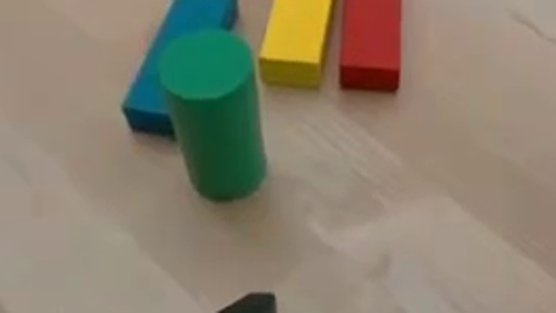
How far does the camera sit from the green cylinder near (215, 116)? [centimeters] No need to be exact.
22 centimeters
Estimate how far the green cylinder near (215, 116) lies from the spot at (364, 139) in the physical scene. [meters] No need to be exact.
0.07 meters
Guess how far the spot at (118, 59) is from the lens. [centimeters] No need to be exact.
31 centimeters
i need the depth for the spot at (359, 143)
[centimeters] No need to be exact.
27 centimeters
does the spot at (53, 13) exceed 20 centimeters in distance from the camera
yes
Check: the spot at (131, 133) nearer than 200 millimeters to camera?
no
